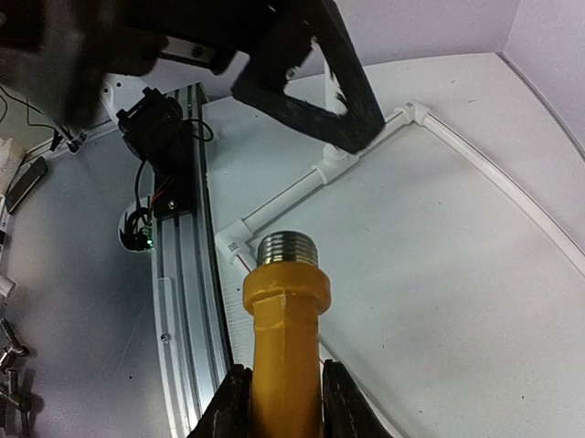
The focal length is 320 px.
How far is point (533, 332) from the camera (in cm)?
31.7
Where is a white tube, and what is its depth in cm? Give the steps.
Pixel: (312, 182)
Endpoints: (248, 226), (319, 176)
Apparent span = √((319 − 248)² + (226 − 176)²) = 87 px
True span ≈ 12.4 cm
Depth = focal length × true span ÷ apparent span = 320 × 12.4 ÷ 87 = 45.6 cm
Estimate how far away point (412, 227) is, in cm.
41.5
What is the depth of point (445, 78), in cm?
54.9
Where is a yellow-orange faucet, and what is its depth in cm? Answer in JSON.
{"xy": [287, 294], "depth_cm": 8.6}
